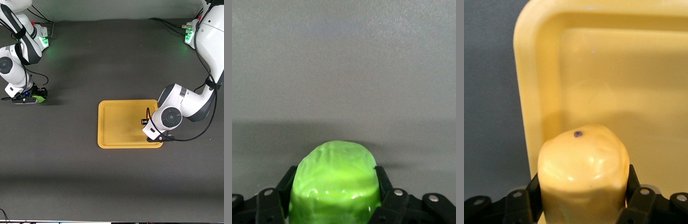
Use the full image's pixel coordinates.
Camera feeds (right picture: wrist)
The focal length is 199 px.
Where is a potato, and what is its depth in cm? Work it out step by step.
Position in the image: (583, 173)
Opposite edges: (537, 176), (628, 176)
Span in the image = 628 - 537 = 91 px
Actual span ≈ 5.9 cm
Depth = focal length × actual span / span in the image = 199 × 5.9 / 91 = 12.9 cm
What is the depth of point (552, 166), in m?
0.125
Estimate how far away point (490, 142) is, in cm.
19.6
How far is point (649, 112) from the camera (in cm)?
18.1
